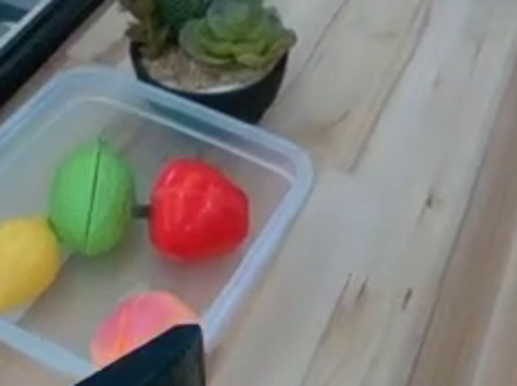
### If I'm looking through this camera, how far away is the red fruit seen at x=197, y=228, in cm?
The depth is 39.0 cm.

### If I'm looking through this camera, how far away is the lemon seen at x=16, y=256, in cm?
The depth is 37.9 cm.

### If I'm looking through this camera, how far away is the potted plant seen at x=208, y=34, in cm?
The depth is 44.6 cm.

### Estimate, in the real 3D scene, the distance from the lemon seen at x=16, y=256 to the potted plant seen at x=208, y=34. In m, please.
It's about 0.178 m.

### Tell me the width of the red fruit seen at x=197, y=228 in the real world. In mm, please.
53 mm, roughly.

